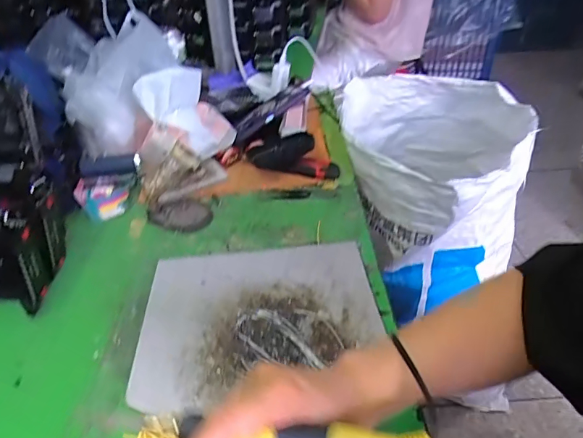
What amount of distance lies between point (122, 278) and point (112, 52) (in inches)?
17.88

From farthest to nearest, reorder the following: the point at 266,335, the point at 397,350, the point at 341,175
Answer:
the point at 341,175 → the point at 266,335 → the point at 397,350

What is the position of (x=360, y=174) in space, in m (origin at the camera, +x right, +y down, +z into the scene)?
(0.114, -0.074, 0.721)

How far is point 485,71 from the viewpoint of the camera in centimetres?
224.8

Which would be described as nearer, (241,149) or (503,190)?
(503,190)

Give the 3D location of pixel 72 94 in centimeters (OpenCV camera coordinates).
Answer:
(-37.0, -21.0, 73.8)

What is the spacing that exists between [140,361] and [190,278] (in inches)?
4.46

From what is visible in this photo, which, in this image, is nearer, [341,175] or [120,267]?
[120,267]

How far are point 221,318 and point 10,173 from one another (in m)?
0.32

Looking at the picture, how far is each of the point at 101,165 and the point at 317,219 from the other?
35.1cm

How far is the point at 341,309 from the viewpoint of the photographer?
0.47m

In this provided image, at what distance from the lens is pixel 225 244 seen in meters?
0.60

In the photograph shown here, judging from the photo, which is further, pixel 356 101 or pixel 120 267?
pixel 356 101

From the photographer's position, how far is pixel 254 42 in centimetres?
115.1

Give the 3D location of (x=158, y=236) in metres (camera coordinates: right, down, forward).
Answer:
(-0.189, 0.025, 0.623)

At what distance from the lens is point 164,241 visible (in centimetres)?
61.3

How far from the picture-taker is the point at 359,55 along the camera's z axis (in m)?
1.96

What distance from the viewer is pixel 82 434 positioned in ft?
1.30

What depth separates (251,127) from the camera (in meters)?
0.82

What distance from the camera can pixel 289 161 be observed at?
2.383 feet

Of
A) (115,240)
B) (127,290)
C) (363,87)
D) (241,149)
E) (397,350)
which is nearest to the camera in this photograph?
(397,350)

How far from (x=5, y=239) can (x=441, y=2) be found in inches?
65.97

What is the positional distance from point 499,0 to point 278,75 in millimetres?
1225
